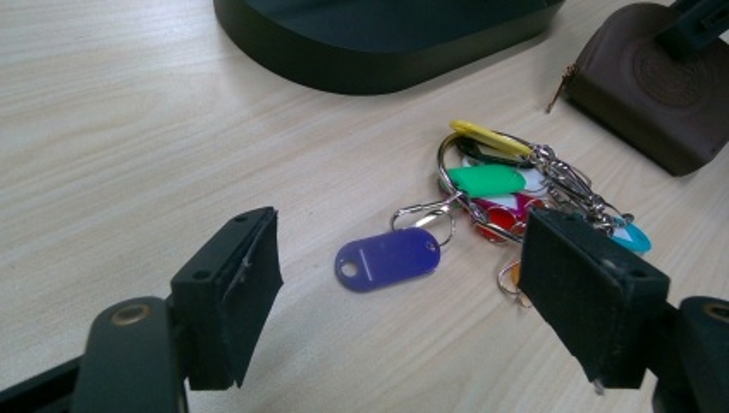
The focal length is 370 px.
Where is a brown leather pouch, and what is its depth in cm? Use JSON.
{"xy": [654, 95], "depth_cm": 24.2}
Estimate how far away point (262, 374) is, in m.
0.13
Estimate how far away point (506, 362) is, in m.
0.15
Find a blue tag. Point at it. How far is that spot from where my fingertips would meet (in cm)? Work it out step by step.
Where the fingertips would meet: pixel (396, 231), depth ≈ 11.4 cm
Blue tag: pixel (392, 257), depth ≈ 15.9 cm
Forward = object depth − fingertip depth = 15.9 − 11.4 = 4.5 cm
Right of the fingertips ≈ 0.2 cm
Down from the fingertips ≈ 1.4 cm
Straight-line distance = √(forward² + right² + down²) = √(4.5² + 0.2² + 1.4²) = 4.7 cm
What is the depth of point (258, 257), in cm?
8.6
